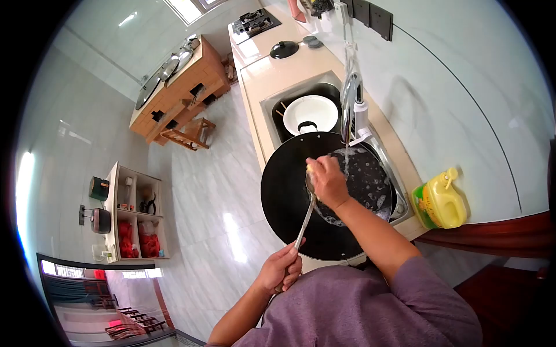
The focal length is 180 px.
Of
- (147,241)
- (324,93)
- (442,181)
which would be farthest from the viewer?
(147,241)

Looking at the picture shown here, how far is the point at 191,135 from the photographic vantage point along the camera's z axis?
173.7cm

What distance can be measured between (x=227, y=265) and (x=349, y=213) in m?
1.411

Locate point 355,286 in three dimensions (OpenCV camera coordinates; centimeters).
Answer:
(12.6, 20.1, 28.1)

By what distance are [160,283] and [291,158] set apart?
2.652m

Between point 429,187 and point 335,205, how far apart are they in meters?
0.262

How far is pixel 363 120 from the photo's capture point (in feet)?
1.717

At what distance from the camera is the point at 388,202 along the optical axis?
0.564 m

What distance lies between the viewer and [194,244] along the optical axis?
1.702 meters

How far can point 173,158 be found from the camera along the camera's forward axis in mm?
2024

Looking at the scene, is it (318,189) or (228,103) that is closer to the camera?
(318,189)

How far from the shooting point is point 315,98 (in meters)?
0.801

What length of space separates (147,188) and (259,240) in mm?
1649

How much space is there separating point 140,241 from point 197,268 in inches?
38.72

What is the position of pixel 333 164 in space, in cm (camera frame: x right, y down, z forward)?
(11.6, -4.4, 46.0)

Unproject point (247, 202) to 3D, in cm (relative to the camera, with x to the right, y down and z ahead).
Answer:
(-35.3, 17.6, 145.7)

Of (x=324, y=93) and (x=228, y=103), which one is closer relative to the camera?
(x=324, y=93)

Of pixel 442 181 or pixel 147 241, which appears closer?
pixel 442 181

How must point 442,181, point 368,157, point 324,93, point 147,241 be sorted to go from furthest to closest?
point 147,241 → point 324,93 → point 368,157 → point 442,181

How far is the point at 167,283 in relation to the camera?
165.6 centimetres

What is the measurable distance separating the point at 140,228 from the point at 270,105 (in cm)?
229.3

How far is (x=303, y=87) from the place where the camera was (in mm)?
758

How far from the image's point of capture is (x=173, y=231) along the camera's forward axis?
71.52 inches
